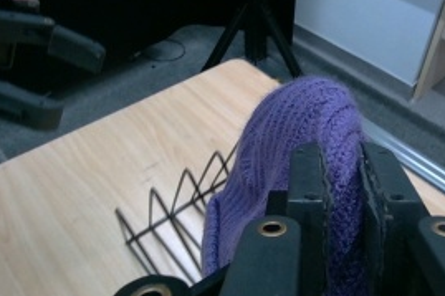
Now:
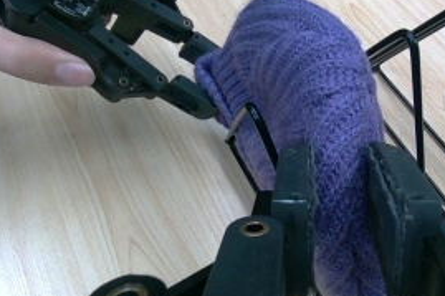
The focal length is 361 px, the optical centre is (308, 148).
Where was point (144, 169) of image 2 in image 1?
[65, 273]
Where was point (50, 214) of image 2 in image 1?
out of view
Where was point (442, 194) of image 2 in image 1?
hidden
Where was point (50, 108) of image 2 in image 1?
out of view
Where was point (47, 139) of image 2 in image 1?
out of view
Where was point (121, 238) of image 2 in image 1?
out of view
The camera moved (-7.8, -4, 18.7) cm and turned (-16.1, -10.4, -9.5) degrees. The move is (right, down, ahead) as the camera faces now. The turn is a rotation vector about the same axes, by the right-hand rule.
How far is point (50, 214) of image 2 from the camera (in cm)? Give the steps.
Same point in image 1: out of view, so can't triangulate
Depth by eye ≈ 27.9 cm
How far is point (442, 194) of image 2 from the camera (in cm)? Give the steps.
Same point in image 1: hidden, so can't triangulate
Depth by eye ≈ 28.5 cm
